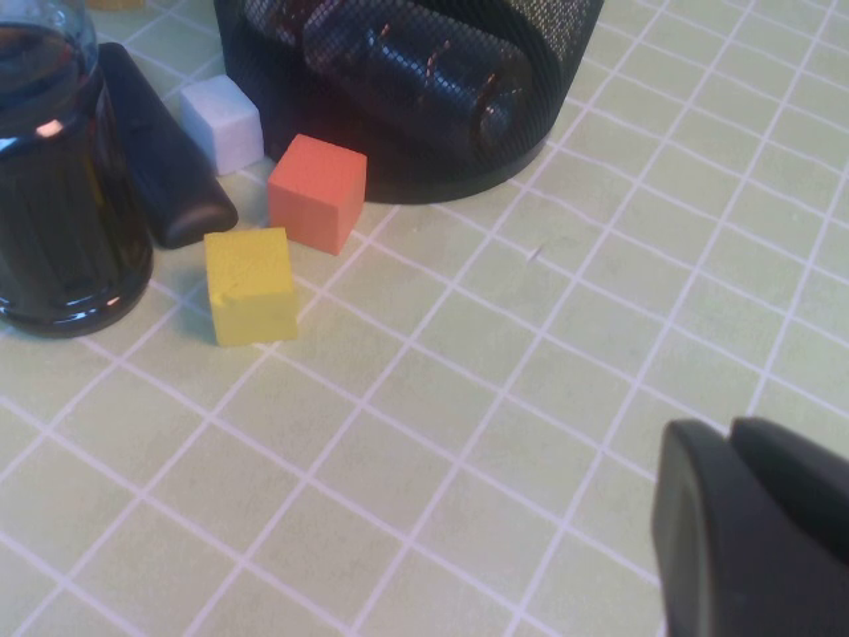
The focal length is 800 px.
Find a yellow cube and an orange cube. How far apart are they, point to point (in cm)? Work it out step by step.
Yellow cube: pixel (250, 282), depth ≈ 33.8 cm
Orange cube: pixel (316, 193), depth ≈ 37.3 cm
Difference in the image plane ≈ 4.9 cm
Depth difference = 37.3 - 33.8 = 3.5 cm
Distance = √(difference in the image plane² + depth difference²) = √(4.9² + 3.5²) = 6.0 cm
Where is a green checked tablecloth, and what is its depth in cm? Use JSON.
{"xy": [531, 400], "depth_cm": 36.0}
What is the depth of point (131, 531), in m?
0.310
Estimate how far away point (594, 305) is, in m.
0.393
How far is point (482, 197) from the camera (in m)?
0.427
